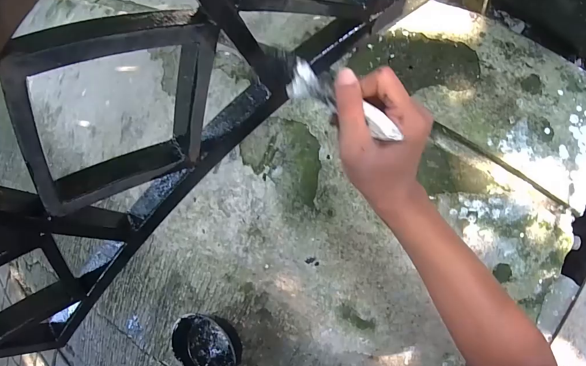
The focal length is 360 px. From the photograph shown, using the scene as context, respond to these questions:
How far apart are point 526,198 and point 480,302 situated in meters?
0.245

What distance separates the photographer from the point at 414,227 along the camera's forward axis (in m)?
0.285

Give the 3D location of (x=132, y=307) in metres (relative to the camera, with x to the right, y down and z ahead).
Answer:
(-0.386, 0.270, 0.732)

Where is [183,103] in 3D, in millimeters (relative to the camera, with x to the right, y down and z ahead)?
(-119, -87, 363)

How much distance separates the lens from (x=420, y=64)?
0.489 meters

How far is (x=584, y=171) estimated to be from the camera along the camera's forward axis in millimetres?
383

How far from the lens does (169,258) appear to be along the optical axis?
2.272 feet

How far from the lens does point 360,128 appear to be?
0.813 feet

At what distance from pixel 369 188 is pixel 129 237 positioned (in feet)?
1.125

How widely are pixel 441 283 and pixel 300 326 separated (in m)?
0.347

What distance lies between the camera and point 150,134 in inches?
28.58

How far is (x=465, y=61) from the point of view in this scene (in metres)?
0.463

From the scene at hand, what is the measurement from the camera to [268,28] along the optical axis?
591 millimetres

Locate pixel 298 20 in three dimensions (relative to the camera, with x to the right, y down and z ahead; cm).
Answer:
(0.0, -28.2, 56.9)

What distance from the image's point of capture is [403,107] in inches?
9.43
